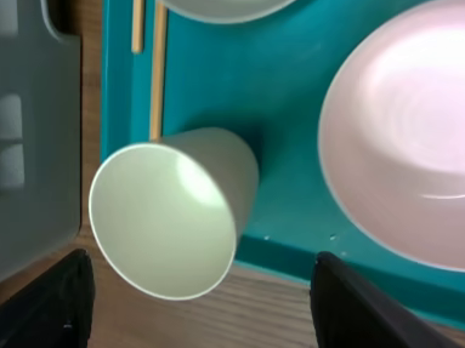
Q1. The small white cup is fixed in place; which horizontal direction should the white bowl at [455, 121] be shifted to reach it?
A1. left

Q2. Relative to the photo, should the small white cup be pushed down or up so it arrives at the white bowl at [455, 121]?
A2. up

